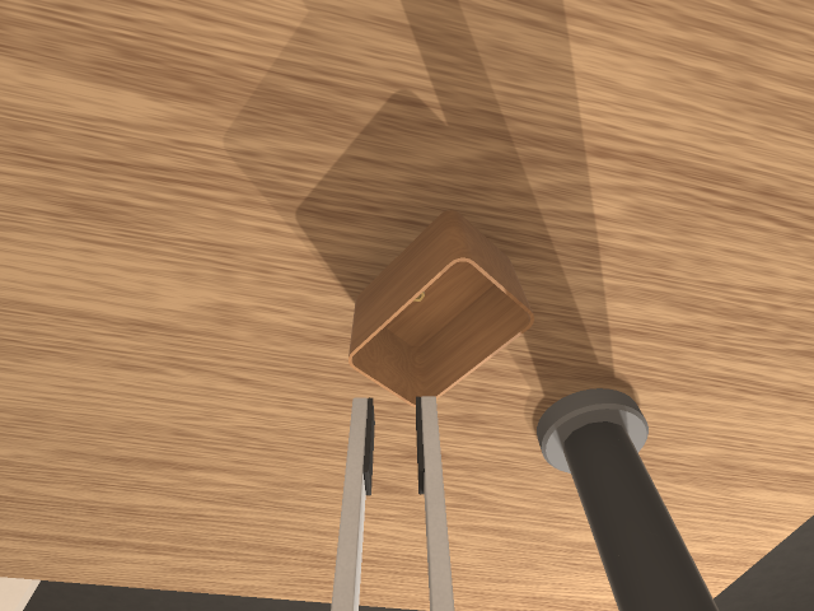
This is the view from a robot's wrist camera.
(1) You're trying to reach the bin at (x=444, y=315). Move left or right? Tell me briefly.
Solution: Confirmed: right.
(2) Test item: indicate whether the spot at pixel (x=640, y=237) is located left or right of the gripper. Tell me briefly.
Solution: Right, I think.
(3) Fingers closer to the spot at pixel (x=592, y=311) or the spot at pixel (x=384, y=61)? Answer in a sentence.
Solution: Closest is the spot at pixel (x=384, y=61).
